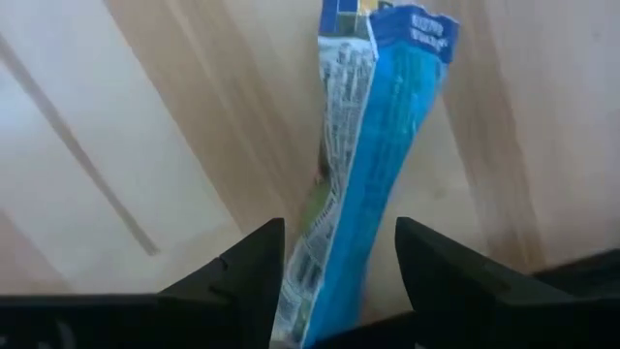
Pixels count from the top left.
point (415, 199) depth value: 12 cm.
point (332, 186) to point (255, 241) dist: 3 cm.
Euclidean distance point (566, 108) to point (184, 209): 15 cm.
